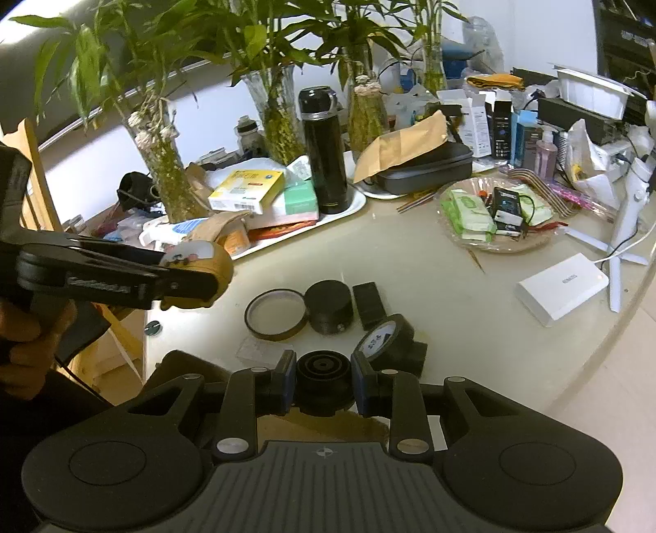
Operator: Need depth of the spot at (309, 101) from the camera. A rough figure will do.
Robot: About 439 millimetres.
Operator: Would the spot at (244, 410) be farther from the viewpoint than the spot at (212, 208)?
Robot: No.
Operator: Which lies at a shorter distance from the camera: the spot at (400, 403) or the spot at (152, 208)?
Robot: The spot at (400, 403).
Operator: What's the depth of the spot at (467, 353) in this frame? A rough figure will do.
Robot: About 321 millimetres.
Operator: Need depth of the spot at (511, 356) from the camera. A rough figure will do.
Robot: About 304 millimetres.
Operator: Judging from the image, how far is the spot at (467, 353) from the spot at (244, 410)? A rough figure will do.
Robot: About 314 millimetres.
